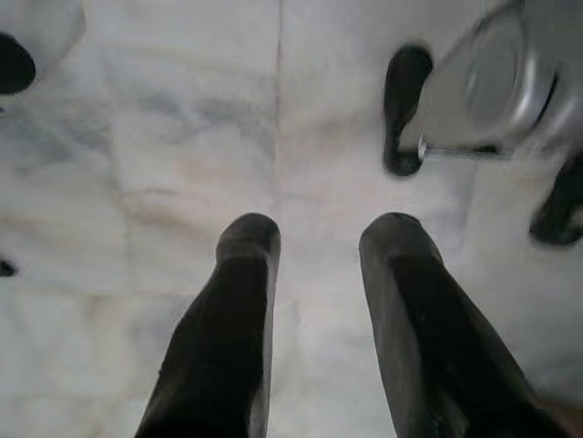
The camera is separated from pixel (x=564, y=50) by 18.9cm.
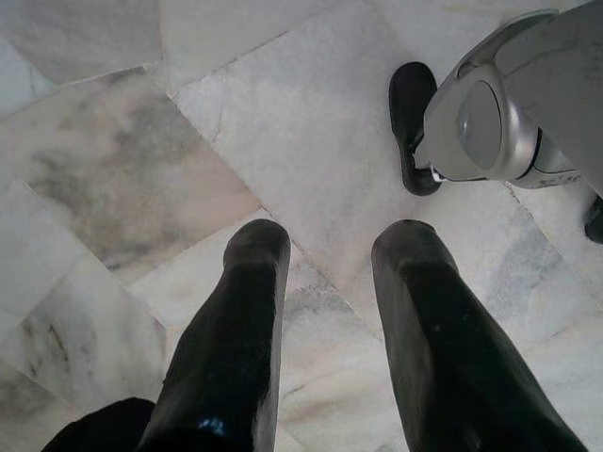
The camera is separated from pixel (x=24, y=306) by 71.7cm.
